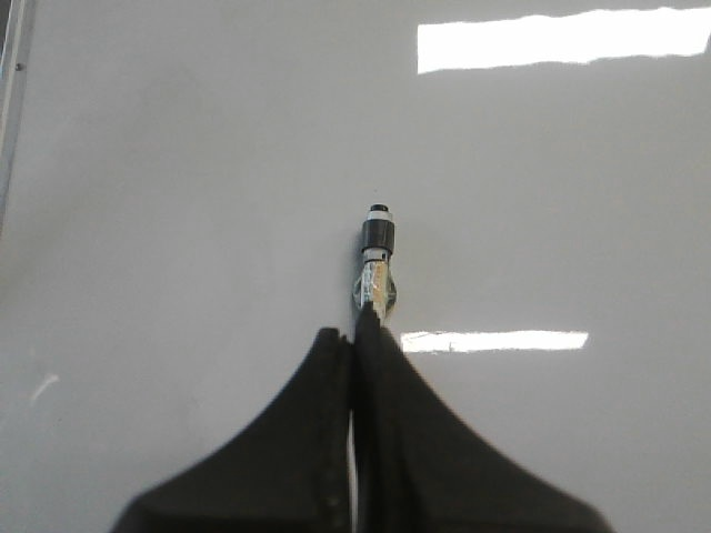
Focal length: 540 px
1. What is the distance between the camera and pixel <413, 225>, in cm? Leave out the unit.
39.9
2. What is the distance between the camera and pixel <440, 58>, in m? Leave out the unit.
0.436
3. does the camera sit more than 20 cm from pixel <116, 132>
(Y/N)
Y
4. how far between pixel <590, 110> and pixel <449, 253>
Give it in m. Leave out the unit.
0.159
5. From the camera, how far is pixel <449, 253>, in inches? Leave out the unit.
15.5
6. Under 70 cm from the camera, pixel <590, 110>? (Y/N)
Y
